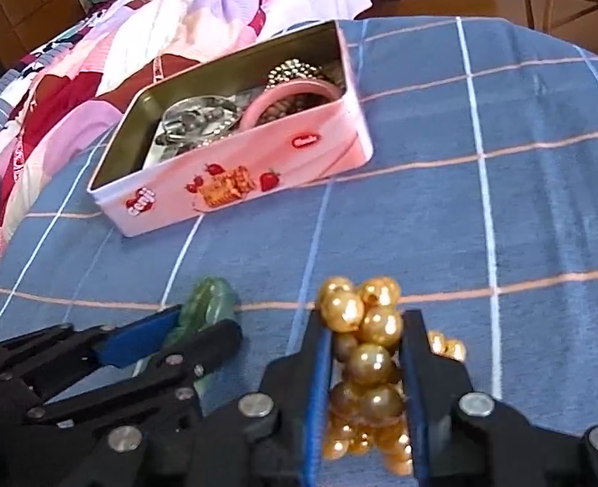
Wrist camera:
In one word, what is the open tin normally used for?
Storage
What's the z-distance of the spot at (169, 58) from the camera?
0.742 m.
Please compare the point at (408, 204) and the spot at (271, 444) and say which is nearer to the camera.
The spot at (271, 444).
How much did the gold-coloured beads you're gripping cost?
I can't tell their price from a photo.
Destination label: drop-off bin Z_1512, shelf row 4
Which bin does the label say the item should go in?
The label says it should go in bin Z_1512.
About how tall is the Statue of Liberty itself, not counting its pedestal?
It's about 46 metres tall from its base to the tip of the torch.
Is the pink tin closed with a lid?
No, it's open.
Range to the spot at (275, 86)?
0.303 m.
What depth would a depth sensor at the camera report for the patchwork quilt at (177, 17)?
0.865 m.
